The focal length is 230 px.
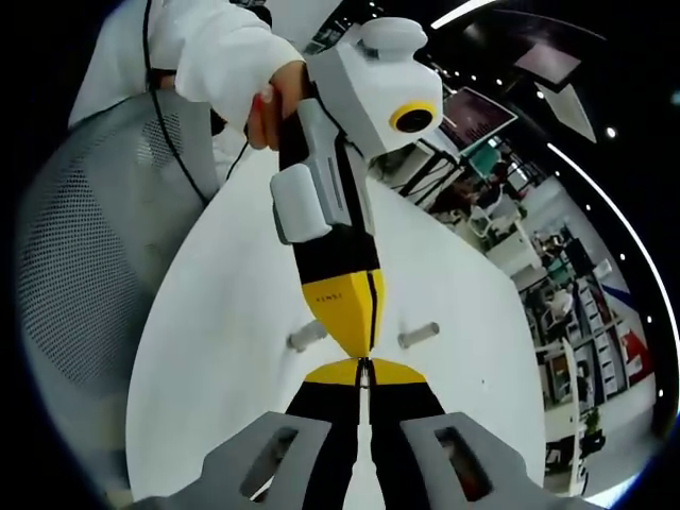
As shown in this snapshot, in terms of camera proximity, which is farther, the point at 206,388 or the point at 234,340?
the point at 234,340

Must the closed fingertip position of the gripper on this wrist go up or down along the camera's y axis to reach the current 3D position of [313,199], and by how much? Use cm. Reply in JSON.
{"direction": "up", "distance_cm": 8.6}

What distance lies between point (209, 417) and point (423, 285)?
41.8 centimetres

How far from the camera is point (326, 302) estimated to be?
99 millimetres

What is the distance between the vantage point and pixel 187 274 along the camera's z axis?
20.1 cm

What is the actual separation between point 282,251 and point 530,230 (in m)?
5.620

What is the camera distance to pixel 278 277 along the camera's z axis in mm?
271

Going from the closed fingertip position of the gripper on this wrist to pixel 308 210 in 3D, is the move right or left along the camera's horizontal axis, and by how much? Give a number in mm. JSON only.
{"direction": "left", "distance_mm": 22}

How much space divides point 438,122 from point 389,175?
2188mm

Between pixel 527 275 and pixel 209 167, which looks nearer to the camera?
pixel 209 167

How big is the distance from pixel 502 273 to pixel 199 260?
1.042 m

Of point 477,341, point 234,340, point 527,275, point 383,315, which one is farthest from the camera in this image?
point 527,275

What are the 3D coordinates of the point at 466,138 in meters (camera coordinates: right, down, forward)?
(0.328, -0.354, 0.531)

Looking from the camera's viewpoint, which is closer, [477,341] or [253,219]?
[253,219]

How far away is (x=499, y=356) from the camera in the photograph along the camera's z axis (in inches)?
19.00

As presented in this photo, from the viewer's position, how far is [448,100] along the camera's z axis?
2.146 feet

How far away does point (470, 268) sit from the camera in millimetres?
635

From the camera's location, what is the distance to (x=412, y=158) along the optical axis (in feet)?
6.468

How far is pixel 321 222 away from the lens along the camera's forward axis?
0.089 metres

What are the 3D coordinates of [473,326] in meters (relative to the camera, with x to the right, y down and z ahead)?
(0.284, 0.160, 0.470)

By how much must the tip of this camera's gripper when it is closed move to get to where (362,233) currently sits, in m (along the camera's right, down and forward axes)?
(0.001, -0.077, 0.004)

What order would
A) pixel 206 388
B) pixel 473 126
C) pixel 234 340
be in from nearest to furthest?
pixel 206 388 < pixel 234 340 < pixel 473 126

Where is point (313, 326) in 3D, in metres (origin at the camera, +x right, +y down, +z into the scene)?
(-0.036, 0.060, 0.194)

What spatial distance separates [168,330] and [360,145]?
24.1cm

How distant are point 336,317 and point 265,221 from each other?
25.1cm

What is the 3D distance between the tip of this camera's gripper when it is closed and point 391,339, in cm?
20.7

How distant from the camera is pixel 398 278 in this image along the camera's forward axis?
1.323 feet
